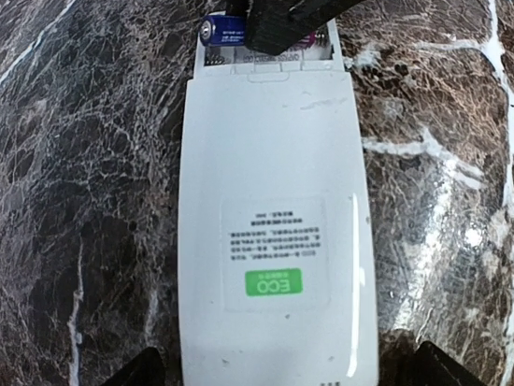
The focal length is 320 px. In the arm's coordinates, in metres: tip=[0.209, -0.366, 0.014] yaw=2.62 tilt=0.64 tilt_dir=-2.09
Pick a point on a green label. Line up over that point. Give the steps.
Green label: at (284, 281)
Spot straight below the gripper: (289, 366)
Offset right in the picture: about 0.000 m
Offset up in the picture: about 0.029 m
Picture right, in the arm's axes = (cos(yaw), sin(yaw)) = (cos(2.62), sin(2.62)) = (-0.867, 0.498)
Picture up, in the arm's axes = (-sin(yaw), cos(yaw)) = (-0.498, -0.867)
Move = offset right * picture right + offset up * picture up = 0.000 * (-0.867, 0.498) + 0.029 * (-0.498, -0.867) = (-0.014, -0.025) m
Goal = tip + move = (0.209, -0.366) + (-0.014, -0.025) = (0.195, -0.391) m
Length of the move = sqrt((-0.014)^2 + (-0.025)^2) = 0.029 m
Lined up already (within 0.02 m)? 0.029 >= 0.02, so no
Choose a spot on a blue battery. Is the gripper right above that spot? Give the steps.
Blue battery: at (220, 29)
Spot straight below the gripper: (289, 366)
Offset right in the picture: about -0.017 m
Offset up in the picture: about 0.101 m
Picture right, in the arm's axes = (cos(yaw), sin(yaw)) = (cos(2.62), sin(2.62)) = (-0.867, 0.498)
Picture up, in the arm's axes = (-sin(yaw), cos(yaw)) = (-0.498, -0.867)
Move = offset right * picture right + offset up * picture up = -0.017 * (-0.867, 0.498) + 0.101 * (-0.498, -0.867) = (-0.036, -0.096) m
Goal = tip + move = (0.209, -0.366) + (-0.036, -0.096) = (0.173, -0.462) m
Length of the move = sqrt((-0.036)^2 + (-0.096)^2) = 0.103 m
Lined up (within 0.02 m)? 0.103 >= 0.02, so no
